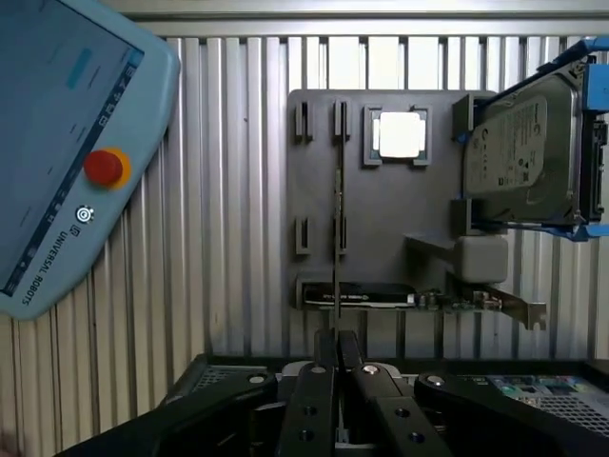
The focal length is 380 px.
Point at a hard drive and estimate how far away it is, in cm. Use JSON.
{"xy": [534, 148], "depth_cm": 25.7}
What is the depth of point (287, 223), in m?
0.378
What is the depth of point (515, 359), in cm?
38.6
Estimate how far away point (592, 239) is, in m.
0.381
